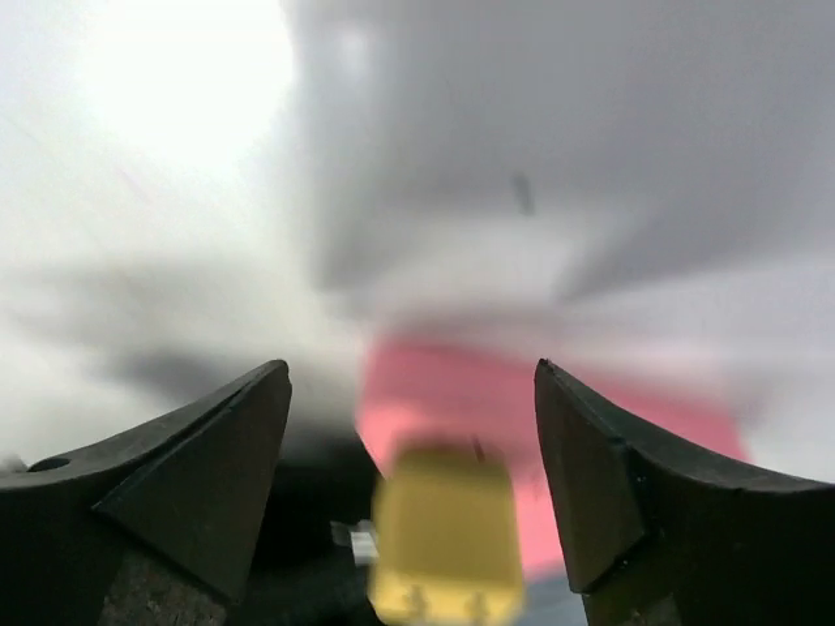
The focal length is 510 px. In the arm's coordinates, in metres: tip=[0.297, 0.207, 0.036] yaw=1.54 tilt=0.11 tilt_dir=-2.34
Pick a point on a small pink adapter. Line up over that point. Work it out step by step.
Small pink adapter: pixel (427, 394)
Spot straight below the gripper: (418, 308)
Gap right in the picture ≈ 0.004 m
Gap up in the picture ≈ -0.022 m
Picture right, in the arm's axes = (cos(yaw), sin(yaw)) = (cos(1.54), sin(1.54)) = (0.031, 1.000)
Picture up, in the arm's axes = (-sin(yaw), cos(yaw)) = (-1.000, 0.031)
Move = gap right × picture right + gap up × picture up = 0.004 × (0.031, 1.000) + (-0.022) × (-1.000, 0.031) = (0.022, 0.003) m
New position = tip + move = (0.297, 0.207) + (0.022, 0.003) = (0.319, 0.210) m
Distance to move = √(0.022² + 0.003²) = 0.022 m
Lined up to begin with (within 0.02 m)? 0.022 ≥ 0.02, so no
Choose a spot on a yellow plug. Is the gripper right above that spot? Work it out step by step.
Yellow plug: pixel (448, 567)
Spot straight below the gripper: (418, 308)
Gap right in the picture ≈ 0.014 m
Gap up in the picture ≈ -0.042 m
Picture right, in the arm's axes = (cos(yaw), sin(yaw)) = (cos(1.54), sin(1.54)) = (0.031, 1.000)
Picture up, in the arm's axes = (-sin(yaw), cos(yaw)) = (-1.000, 0.031)
Move = gap right × picture right + gap up × picture up = 0.014 × (0.031, 1.000) + (-0.042) × (-1.000, 0.031) = (0.042, 0.013) m
New position = tip + move = (0.297, 0.207) + (0.042, 0.013) = (0.339, 0.220) m
Distance to move = √(0.042² + 0.013²) = 0.044 m
Lined up (within 0.02 m)? 0.044 ≥ 0.02, so no
